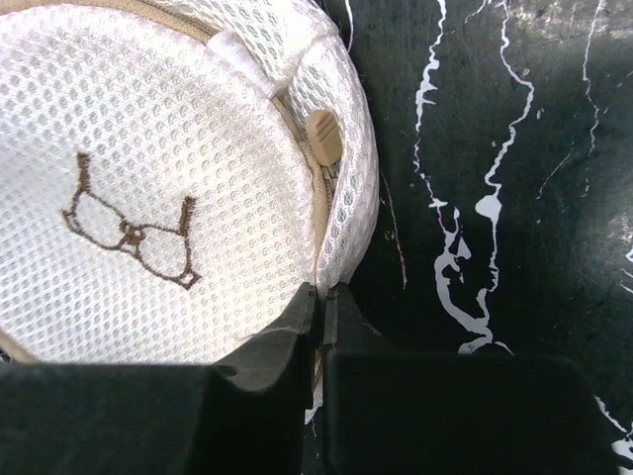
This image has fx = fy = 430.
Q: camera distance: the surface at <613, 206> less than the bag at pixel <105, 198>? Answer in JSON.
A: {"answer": true}
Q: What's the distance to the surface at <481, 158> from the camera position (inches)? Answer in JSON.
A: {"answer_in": 4.6}
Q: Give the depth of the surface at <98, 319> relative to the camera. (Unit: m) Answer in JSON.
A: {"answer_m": 0.177}
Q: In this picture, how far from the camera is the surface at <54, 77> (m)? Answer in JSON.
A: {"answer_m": 0.145}
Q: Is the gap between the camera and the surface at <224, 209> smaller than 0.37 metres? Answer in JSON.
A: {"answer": true}
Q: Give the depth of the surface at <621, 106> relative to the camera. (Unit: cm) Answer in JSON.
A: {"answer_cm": 9.7}
